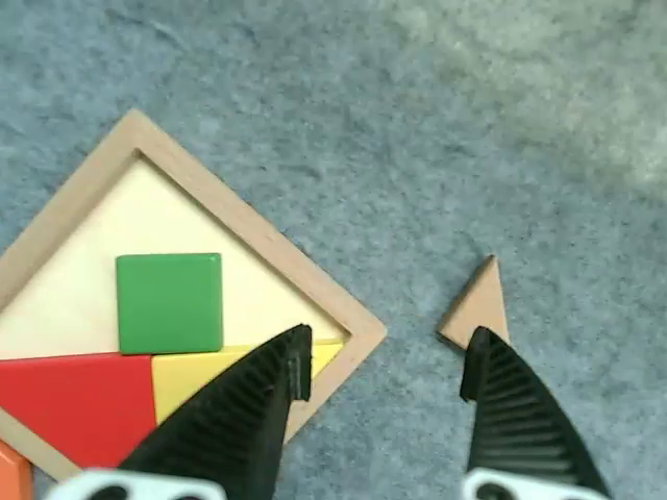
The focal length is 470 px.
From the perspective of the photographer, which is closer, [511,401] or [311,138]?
[511,401]

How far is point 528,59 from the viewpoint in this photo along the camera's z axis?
17.3 centimetres

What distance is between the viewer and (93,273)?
16.9 cm

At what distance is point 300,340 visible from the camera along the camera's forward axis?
0.375 ft

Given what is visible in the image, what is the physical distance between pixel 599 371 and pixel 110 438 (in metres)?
0.186

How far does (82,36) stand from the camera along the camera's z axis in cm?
16.4

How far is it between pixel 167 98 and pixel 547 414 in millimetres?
154

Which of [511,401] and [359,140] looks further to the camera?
[359,140]

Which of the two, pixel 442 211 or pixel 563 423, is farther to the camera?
pixel 442 211

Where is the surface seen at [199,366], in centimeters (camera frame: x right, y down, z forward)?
(-5.2, 4.1, 16.8)

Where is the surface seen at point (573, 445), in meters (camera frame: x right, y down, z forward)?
(0.040, 0.034, 0.082)

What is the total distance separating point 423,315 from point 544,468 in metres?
0.102

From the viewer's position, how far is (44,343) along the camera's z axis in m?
0.171

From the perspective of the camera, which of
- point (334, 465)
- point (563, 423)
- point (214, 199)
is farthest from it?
point (334, 465)

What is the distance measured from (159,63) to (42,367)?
11.4cm

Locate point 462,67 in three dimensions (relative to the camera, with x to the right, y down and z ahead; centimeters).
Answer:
(4.3, -6.7, 17.2)

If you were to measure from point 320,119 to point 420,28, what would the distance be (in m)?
0.048

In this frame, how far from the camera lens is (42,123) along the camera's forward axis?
16.6 centimetres

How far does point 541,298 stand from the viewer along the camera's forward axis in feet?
0.595

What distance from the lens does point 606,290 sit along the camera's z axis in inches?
7.18

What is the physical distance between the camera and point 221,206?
164 mm

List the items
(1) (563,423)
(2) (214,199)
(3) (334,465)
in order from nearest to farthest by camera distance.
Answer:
(1) (563,423) → (2) (214,199) → (3) (334,465)

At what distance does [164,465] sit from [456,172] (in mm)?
137
